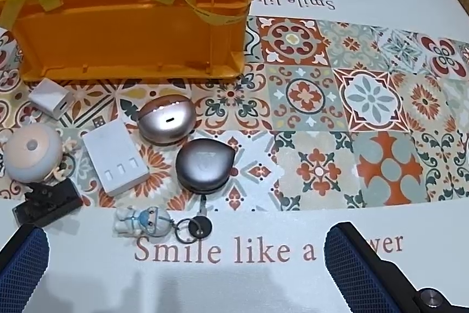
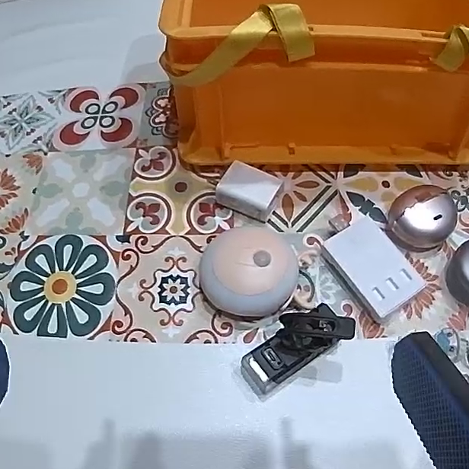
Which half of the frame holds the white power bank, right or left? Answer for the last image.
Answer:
Right.
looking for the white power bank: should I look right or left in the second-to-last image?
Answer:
Left.
